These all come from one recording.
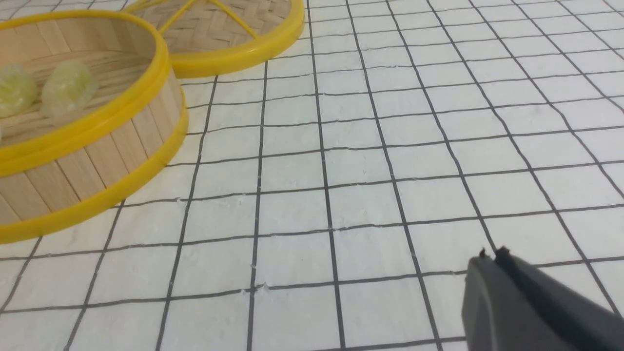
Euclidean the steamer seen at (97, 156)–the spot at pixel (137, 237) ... 6 cm
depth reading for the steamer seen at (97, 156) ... 28 cm
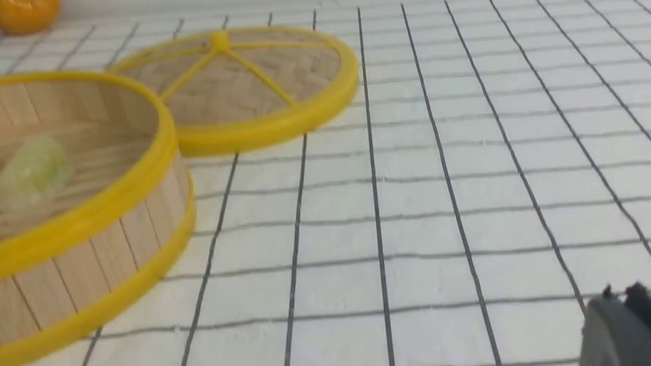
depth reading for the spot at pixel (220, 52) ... 53 cm
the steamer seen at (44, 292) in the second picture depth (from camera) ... 31 cm
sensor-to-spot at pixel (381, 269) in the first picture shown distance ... 26 cm
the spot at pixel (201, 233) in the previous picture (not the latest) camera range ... 29 cm
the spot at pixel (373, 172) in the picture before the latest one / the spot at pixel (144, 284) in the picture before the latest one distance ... 17 cm
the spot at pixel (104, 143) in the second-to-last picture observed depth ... 28 cm
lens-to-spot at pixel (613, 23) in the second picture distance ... 62 cm
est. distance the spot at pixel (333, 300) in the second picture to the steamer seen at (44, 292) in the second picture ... 13 cm
